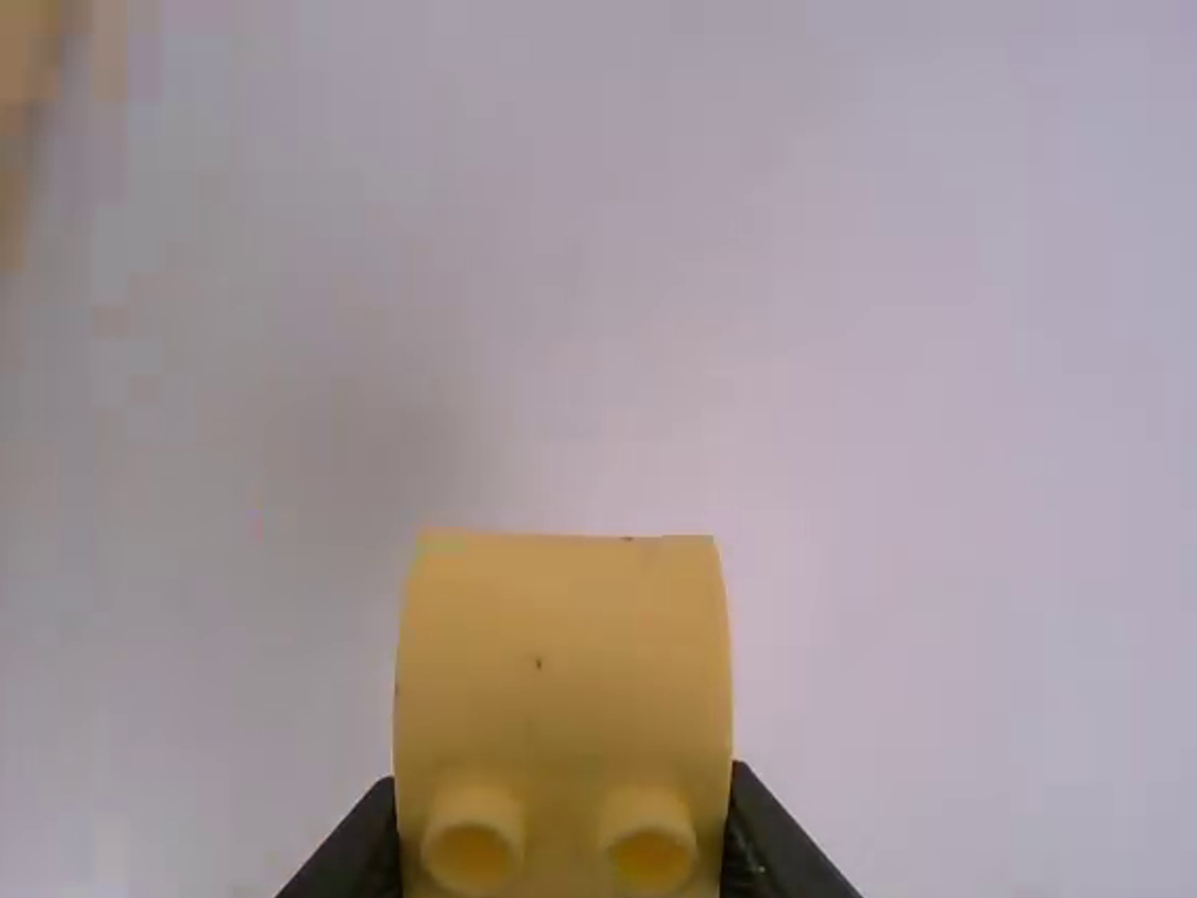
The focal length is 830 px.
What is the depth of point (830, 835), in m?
0.22
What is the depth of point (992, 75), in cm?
18.1
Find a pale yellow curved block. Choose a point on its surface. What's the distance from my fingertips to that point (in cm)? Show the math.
Where the fingertips would meet: pixel (557, 818), depth ≈ 9.5 cm
Pale yellow curved block: pixel (565, 705), depth ≈ 7.7 cm
Forward = object depth - fingertip depth = 7.7 - 9.5 = -1.8 cm
Right of the fingertips ≈ 0.1 cm
Down from the fingertips ≈ -1.7 cm
Total distance = √(forward² + right² + down²) = √((-1.8)² + 0.1² + (-1.7)²) = 2.5 cm
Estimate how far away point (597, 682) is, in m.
0.08
